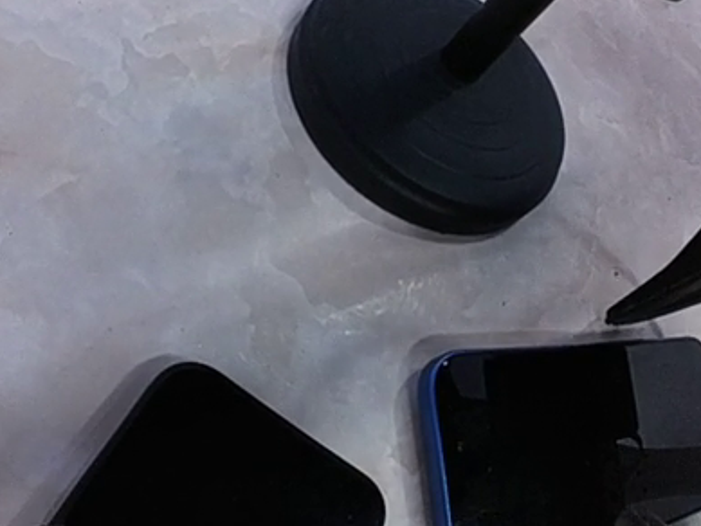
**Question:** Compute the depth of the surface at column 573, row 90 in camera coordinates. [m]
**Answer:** 0.280 meters

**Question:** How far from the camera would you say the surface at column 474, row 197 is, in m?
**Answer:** 0.205 meters

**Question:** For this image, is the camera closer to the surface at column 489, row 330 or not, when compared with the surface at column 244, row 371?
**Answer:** no

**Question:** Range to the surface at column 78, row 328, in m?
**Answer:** 0.151 meters

